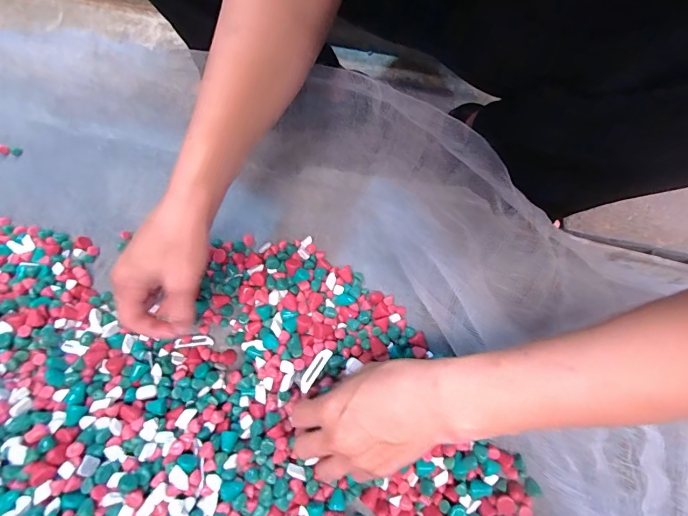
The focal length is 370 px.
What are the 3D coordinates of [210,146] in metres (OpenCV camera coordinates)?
(-0.097, -0.082, 0.275)

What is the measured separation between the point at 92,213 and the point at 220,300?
17.6cm

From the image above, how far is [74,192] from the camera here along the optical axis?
417 mm

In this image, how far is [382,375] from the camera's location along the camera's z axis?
0.25 metres

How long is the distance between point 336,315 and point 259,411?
10.5 cm

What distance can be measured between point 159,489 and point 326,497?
12.7 cm

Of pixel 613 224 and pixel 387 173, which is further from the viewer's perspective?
pixel 613 224

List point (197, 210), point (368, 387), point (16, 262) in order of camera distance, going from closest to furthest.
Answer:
1. point (368, 387)
2. point (197, 210)
3. point (16, 262)

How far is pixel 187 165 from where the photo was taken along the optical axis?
0.907 ft

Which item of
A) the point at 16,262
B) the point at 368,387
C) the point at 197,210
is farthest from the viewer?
the point at 16,262

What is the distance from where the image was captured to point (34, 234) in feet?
1.32

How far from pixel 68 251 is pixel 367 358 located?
32.2 cm

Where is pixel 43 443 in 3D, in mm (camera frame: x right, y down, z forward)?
(-219, 135, 288)

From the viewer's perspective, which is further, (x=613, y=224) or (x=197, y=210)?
(x=613, y=224)

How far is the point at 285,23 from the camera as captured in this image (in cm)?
27.1

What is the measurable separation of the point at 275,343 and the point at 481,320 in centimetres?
18.0

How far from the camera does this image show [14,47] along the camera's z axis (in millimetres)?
461

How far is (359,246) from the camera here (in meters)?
0.37

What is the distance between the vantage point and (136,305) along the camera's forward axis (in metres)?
0.30

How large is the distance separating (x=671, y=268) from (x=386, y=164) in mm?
294

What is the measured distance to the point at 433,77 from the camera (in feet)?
1.94

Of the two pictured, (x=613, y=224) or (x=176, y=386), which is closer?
(x=176, y=386)

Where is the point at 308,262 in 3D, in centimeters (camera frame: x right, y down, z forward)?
(-3.4, 0.4, 37.1)
